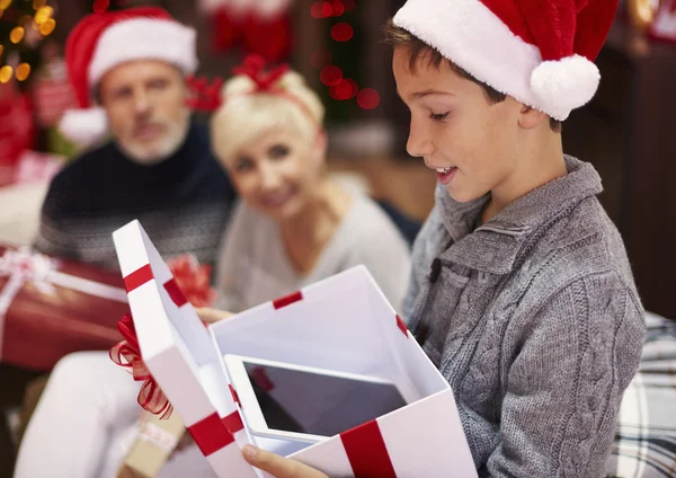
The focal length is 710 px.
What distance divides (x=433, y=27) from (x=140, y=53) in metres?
1.10

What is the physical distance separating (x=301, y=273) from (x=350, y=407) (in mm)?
766

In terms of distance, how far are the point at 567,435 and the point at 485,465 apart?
14cm

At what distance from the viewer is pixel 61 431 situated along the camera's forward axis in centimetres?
120

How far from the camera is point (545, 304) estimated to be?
0.80m

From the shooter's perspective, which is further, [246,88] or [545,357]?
[246,88]

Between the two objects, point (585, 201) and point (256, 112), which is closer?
point (585, 201)

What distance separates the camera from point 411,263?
116 cm

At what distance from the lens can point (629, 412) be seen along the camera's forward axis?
1.17 meters

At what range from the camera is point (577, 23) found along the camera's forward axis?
825mm

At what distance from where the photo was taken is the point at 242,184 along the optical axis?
1552 mm

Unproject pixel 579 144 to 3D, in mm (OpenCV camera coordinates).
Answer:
(697, -271, 2033)

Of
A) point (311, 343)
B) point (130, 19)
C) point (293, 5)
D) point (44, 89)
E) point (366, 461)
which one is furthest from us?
point (293, 5)

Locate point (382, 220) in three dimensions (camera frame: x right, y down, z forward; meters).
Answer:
(0.10, -0.04, 1.62)

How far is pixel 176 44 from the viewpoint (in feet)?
5.74

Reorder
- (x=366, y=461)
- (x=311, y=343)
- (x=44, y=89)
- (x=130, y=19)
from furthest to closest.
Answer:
(x=44, y=89)
(x=130, y=19)
(x=311, y=343)
(x=366, y=461)

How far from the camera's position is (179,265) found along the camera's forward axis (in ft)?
5.06

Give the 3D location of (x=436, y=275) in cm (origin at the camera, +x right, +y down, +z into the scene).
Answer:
(14, 5, 99)

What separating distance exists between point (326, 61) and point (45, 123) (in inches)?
65.1

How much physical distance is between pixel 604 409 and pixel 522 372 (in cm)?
10

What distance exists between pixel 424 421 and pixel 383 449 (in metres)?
0.06

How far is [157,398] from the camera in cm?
85
